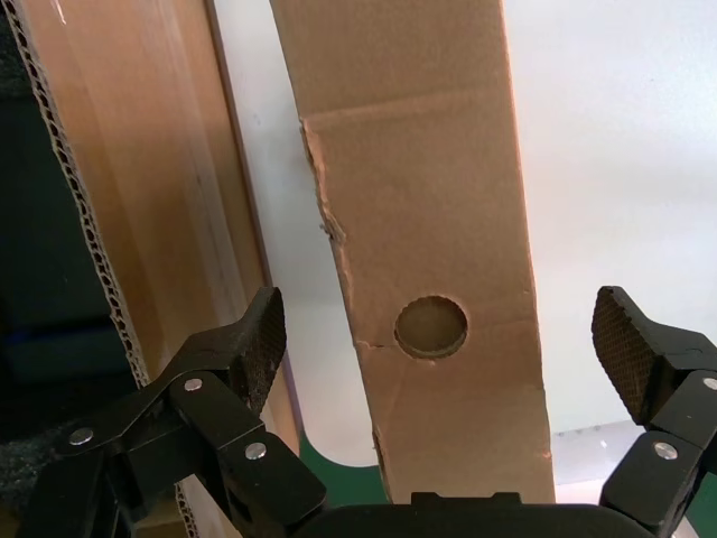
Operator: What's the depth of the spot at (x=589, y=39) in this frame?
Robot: 0.314m
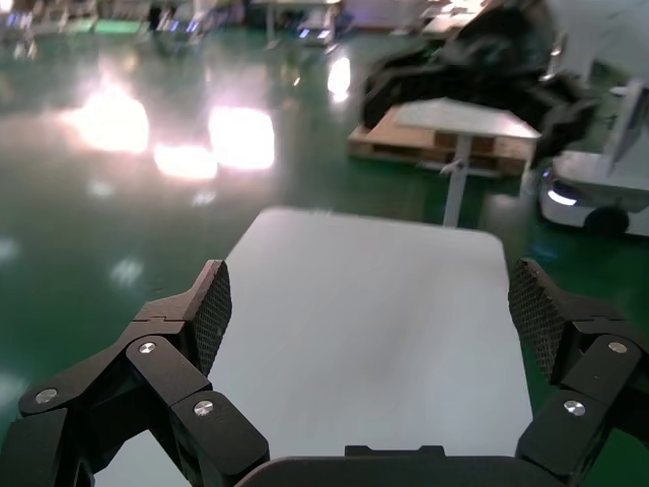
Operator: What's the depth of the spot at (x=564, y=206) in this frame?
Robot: 2.246m
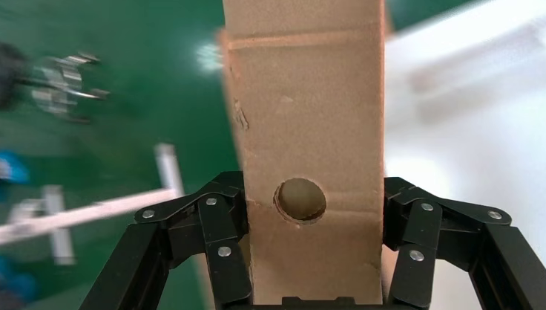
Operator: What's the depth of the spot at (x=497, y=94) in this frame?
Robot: 0.504m
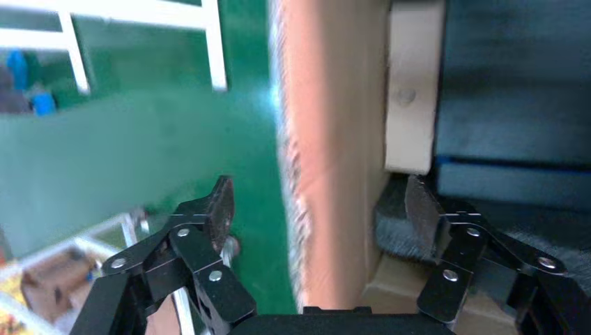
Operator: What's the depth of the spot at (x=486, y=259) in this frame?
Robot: 0.102m
